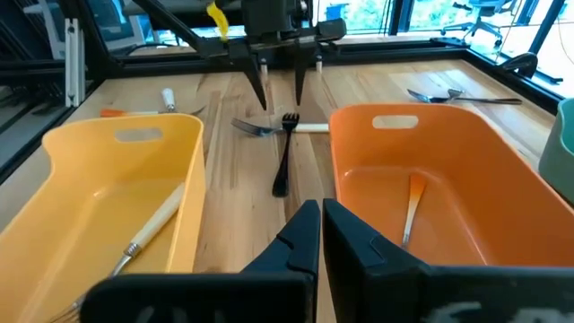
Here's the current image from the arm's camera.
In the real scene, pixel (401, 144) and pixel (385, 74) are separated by 291 mm, point to point.
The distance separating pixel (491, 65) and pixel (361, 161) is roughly 406 mm.
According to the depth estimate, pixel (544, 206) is 201 mm from the camera.
